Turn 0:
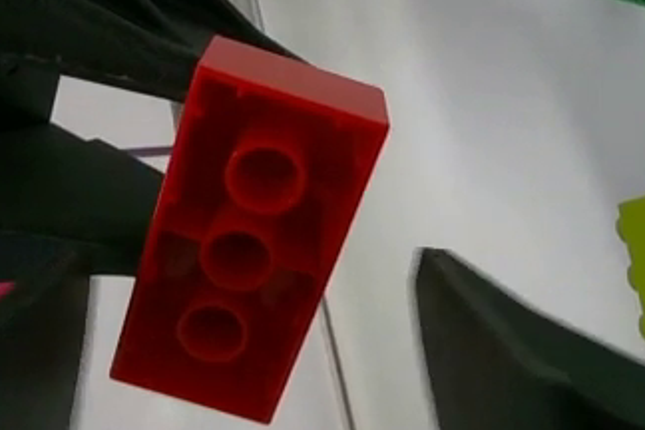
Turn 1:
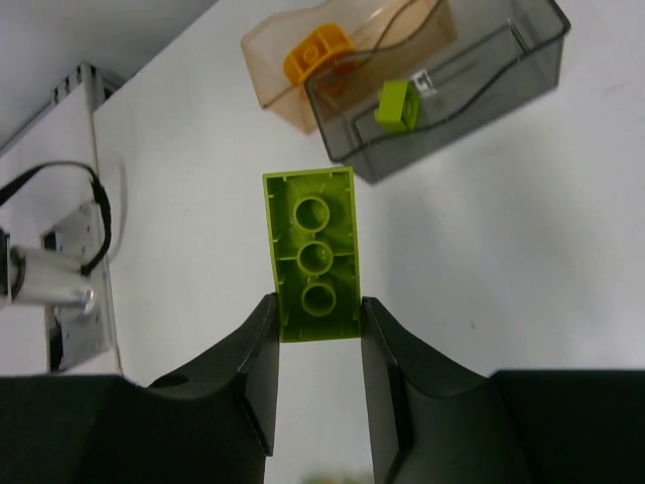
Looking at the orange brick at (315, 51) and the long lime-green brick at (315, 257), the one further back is the orange brick.
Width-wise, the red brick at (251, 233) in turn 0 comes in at 31 millimeters.
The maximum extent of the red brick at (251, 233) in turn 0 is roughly 66 millimeters.
